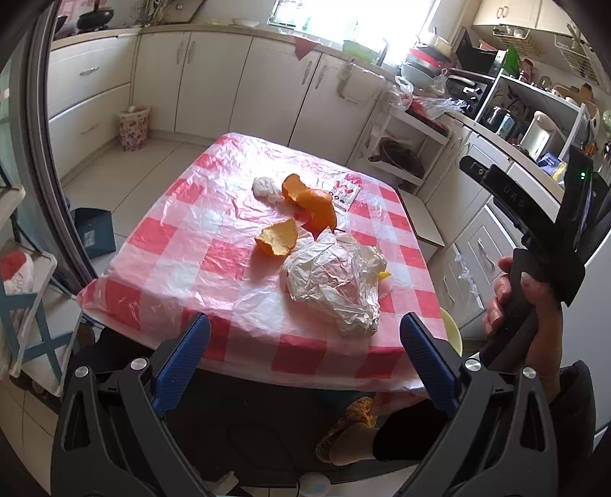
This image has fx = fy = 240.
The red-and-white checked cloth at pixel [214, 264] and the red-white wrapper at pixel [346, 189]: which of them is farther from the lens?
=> The red-white wrapper.
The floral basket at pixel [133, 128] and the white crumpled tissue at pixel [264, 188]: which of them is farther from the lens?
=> The floral basket.
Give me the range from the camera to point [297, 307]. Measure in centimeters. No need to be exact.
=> 28 centimeters.
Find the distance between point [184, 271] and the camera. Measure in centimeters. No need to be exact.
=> 26 centimeters.
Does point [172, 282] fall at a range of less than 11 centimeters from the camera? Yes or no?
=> No.
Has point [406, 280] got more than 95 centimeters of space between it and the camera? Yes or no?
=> No.
